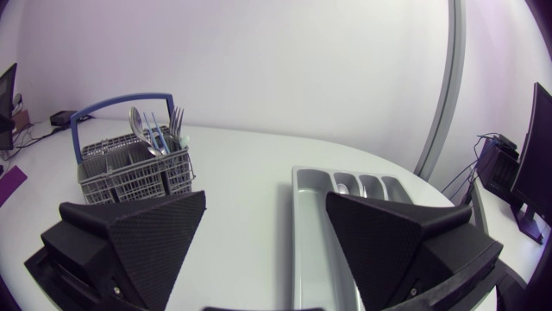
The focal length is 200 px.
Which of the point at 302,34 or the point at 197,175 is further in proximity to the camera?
the point at 302,34

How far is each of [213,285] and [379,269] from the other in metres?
0.257

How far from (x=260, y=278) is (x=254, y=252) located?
0.050m

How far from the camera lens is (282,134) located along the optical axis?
0.771 metres

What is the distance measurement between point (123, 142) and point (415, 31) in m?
1.050

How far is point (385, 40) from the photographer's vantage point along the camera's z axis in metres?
0.582

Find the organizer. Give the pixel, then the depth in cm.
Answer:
(312, 194), 43.3 cm

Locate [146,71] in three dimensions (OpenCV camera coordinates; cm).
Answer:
(-51.4, -31.3, 66.9)

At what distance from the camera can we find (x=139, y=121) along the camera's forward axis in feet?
1.013

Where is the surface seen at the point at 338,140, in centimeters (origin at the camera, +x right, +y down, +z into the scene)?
(28.9, -2.1, 77.1)

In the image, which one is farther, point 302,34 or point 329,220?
point 302,34

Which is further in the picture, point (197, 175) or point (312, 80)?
point (312, 80)

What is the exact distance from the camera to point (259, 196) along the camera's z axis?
418mm

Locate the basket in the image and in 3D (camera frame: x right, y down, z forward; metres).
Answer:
(134, 168), at (-0.214, 0.037, 0.259)

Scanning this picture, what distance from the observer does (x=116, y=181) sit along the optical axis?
0.242 metres

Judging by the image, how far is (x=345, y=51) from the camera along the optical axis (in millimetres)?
623

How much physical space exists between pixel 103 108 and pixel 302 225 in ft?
3.413

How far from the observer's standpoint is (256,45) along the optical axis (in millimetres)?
633

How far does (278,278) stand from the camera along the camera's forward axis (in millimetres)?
244
